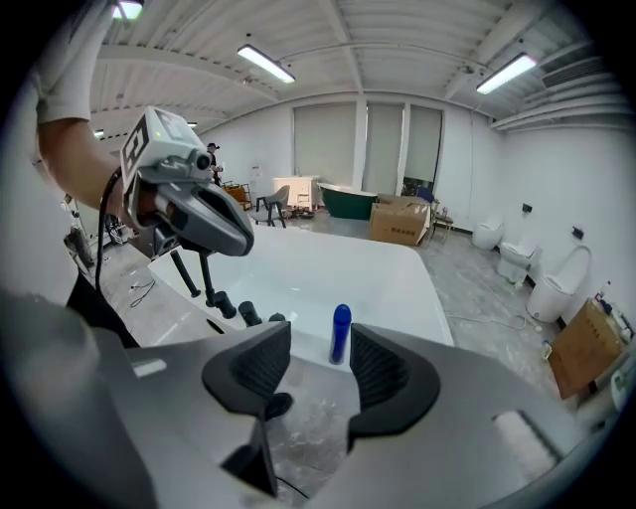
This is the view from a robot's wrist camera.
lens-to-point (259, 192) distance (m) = 4.23
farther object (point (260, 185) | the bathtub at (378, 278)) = point (260, 185)
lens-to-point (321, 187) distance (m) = 3.16
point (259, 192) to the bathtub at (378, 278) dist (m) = 4.46
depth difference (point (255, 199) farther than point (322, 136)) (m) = 1.22
